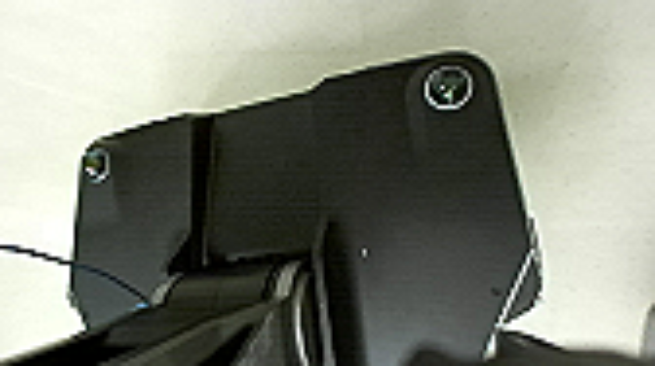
What's the distance from my viewpoint to the spot at pixel column 450, row 107? Answer in a sentence.
Answer:
The depth is 0.403m.
What's nearer the camera in this picture, the spot at pixel column 235, row 239 or the pale speckled floor at pixel column 586, row 118? Tell me briefly.
Answer:
the spot at pixel column 235, row 239
camera to the spot at pixel column 415, row 173 distance pls
Tell me briefly.
Answer:
Depth: 0.406m.
How far is the spot at pixel column 348, row 181 from me, looking through this camera? Tell me briefly.
Answer:
0.423m from the camera.
Compute the depth of the spot at pixel column 157, row 282 in camera coordinates. Tell me briefly.
Answer:
0.485m from the camera.
Estimate the distance from the camera to the spot at pixel column 450, row 75. Answer in a sentence.
Answer:
It's about 0.406m away.
How much distance separates the camera from the spot at pixel column 325, row 200? Answer in a sentence.
Answer:
I'd estimate 0.425m.
